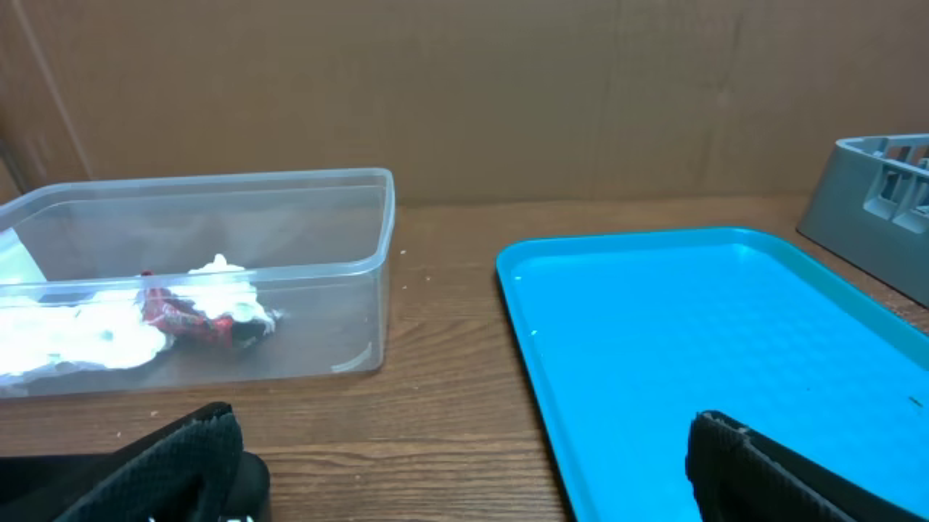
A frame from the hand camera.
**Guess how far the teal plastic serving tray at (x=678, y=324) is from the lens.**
The teal plastic serving tray sits about 15.3 in away.

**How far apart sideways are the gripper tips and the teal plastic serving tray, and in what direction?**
Approximately 6.9 in to the right.

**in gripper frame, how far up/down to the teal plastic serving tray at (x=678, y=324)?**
The gripper's vertical error to the teal plastic serving tray at (x=678, y=324), expressed in its own frame, is 5.7 in down.

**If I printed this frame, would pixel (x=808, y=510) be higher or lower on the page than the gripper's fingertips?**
Pixel (x=808, y=510) is lower in the frame.

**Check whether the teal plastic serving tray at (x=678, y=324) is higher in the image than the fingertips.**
Yes.

